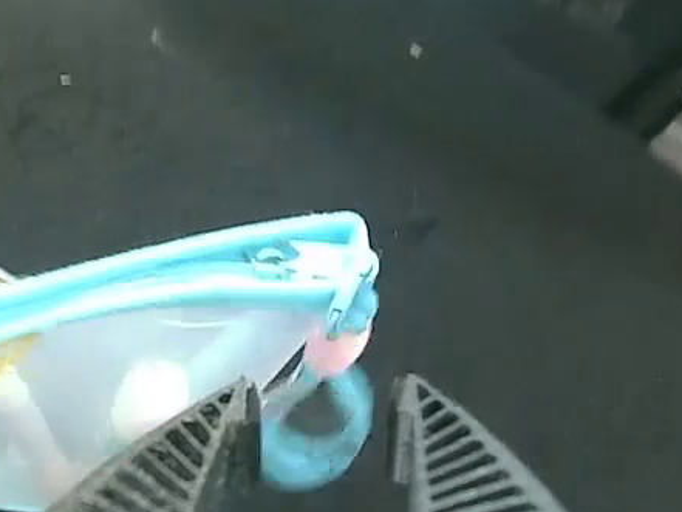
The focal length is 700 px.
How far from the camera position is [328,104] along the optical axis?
17.56 inches

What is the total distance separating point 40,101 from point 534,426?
0.333 m

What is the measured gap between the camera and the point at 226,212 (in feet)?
1.296

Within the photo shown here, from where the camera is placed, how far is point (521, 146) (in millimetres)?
458

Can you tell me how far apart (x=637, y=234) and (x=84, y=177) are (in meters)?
0.330

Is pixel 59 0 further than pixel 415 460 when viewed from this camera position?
Yes

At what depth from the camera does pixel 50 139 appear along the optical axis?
1.303 ft

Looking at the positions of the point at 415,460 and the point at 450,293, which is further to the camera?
the point at 450,293

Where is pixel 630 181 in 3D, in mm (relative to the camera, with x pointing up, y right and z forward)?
(47, 183, 460)

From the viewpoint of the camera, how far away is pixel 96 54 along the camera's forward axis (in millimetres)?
432

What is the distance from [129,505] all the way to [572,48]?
493 millimetres

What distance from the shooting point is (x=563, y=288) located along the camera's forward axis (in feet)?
1.352

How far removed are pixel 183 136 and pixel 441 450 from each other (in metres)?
0.339

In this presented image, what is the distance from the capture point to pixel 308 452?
33.9cm

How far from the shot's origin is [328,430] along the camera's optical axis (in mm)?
346

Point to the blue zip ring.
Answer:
(314,443)

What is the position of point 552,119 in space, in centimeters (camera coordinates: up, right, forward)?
(8.9, 13.8, 47.3)
